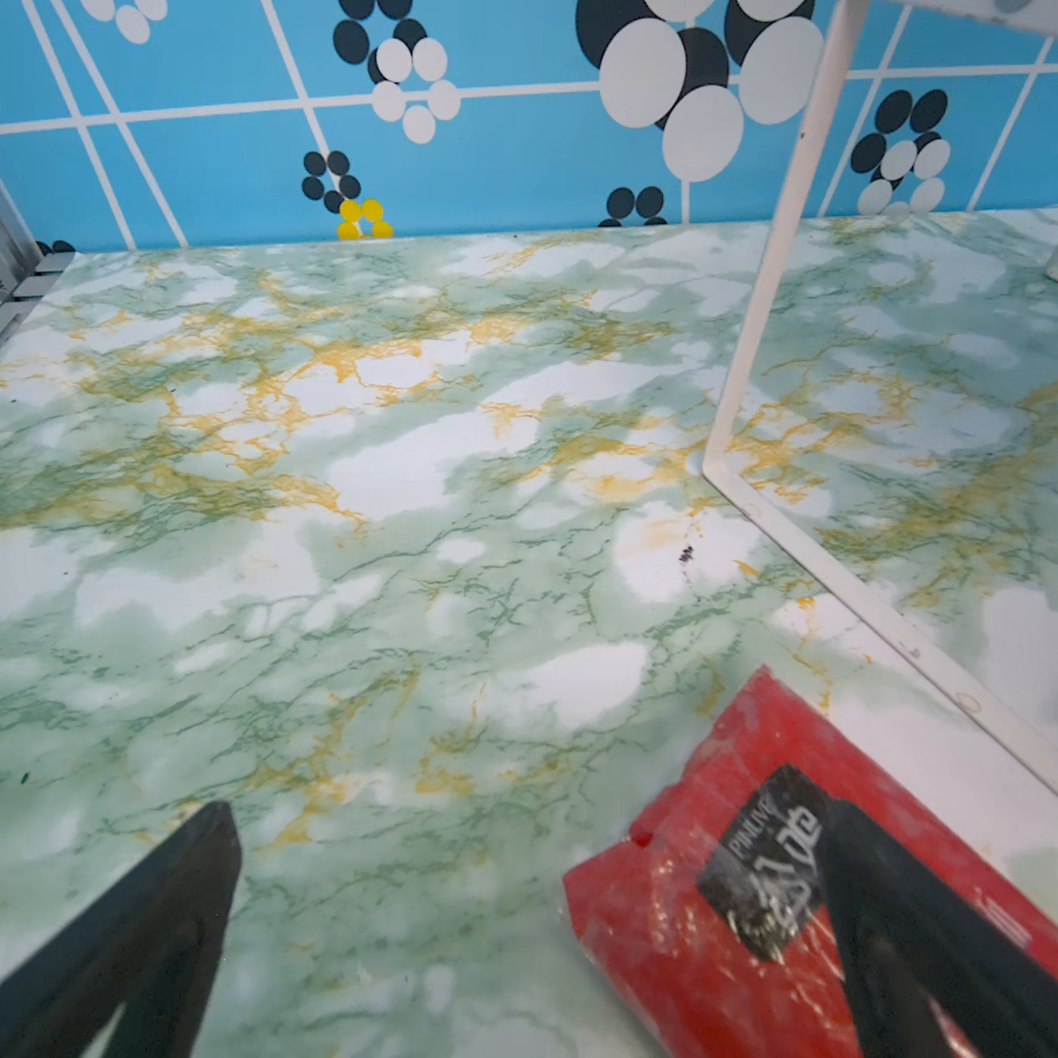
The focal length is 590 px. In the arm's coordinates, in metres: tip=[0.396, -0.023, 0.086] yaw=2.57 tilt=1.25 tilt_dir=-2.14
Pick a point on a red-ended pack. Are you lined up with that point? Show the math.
Red-ended pack: at (789, 920)
Going straight down, the gripper lands at: (521, 940)
Offset right in the image ≈ 0.057 m
Offset up in the image ≈ -0.002 m
Image right, in the arm's axes = (cos(yaw), sin(yaw)) = (cos(2.57), sin(2.57)) = (-0.841, 0.541)
Image up, in the arm's axes = (-sin(yaw), cos(yaw)) = (-0.541, -0.841)
Move = offset right × image right + offset up × image up = 0.057 × (-0.841, 0.541) + (-0.002) × (-0.541, -0.841) = (-0.047, 0.033) m
New position = tip + move = (0.396, -0.023) + (-0.047, 0.033) = (0.349, 0.010) m
Length of the move = √((-0.047)² + 0.033²) = 0.057 m
Lined up (within 0.02 m)? 0.057 ≥ 0.02, so no
